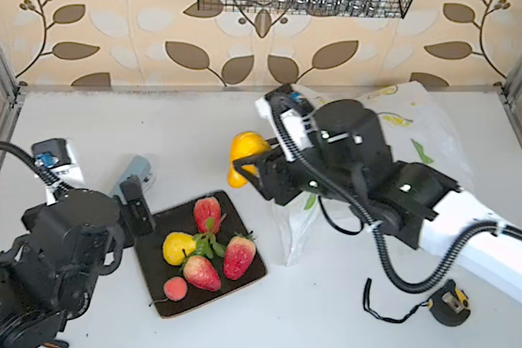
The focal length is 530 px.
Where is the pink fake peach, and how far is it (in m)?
(176, 288), 0.886 m
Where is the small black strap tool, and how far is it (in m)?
(449, 306), 0.869 m
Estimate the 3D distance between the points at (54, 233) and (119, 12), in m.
0.737
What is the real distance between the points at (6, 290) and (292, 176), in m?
0.355
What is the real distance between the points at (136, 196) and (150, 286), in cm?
35.3
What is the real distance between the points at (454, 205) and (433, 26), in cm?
70.1
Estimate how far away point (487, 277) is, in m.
0.506
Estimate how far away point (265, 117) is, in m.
0.671
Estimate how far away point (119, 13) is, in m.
1.100
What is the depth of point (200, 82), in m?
1.238
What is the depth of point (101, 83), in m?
1.253
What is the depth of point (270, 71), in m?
1.223
